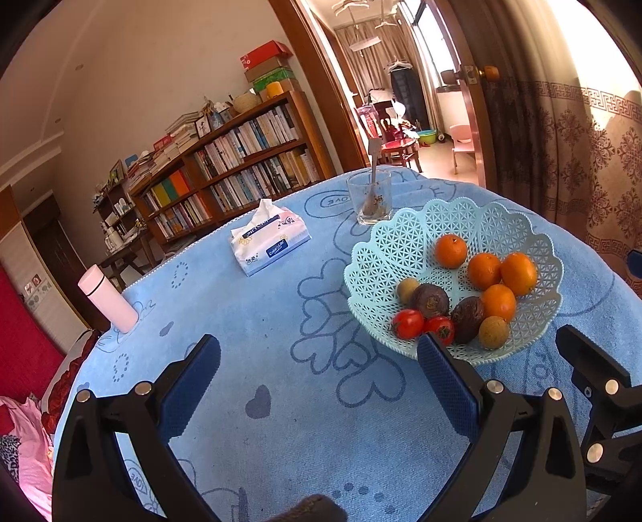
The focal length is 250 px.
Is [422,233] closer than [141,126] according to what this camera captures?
Yes

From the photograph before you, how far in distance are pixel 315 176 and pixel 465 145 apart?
2.137m

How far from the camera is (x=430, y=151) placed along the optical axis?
126.30 inches

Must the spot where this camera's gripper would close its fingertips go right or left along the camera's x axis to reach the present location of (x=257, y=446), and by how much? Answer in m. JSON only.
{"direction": "left", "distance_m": 0.055}

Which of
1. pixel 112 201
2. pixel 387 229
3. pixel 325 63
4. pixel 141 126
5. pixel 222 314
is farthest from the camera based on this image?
pixel 112 201

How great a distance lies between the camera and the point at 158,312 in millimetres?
420

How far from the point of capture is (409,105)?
3.548m

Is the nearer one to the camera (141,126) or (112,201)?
(141,126)

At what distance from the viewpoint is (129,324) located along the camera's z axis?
416 mm

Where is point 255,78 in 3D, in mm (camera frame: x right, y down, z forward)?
(-338, -993, 1015)

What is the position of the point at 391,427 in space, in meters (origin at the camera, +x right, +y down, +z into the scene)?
(0.057, 0.127, 0.157)

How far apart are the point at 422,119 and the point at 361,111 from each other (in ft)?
6.847

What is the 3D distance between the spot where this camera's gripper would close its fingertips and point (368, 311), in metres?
0.101

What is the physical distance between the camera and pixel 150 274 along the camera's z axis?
0.521m

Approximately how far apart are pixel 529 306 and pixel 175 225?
2155 millimetres

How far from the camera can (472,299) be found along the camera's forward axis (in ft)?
0.585

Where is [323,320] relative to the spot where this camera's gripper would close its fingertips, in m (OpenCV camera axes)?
(0.006, 0.027, 0.142)

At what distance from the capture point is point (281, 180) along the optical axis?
135.9 centimetres

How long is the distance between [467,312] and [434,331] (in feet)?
0.108

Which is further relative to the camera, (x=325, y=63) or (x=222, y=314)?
(x=325, y=63)

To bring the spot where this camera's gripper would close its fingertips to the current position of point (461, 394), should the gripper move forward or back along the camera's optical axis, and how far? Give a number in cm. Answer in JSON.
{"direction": "back", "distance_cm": 6.6}

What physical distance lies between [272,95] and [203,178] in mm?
747

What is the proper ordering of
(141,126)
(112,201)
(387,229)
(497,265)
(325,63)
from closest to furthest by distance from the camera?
1. (497,265)
2. (387,229)
3. (325,63)
4. (141,126)
5. (112,201)

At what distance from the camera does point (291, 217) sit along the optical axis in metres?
0.415

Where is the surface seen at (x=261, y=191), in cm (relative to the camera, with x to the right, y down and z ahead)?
(-35.2, -44.6, 143.9)

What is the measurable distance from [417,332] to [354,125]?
1.401 m

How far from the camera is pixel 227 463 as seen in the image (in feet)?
0.533
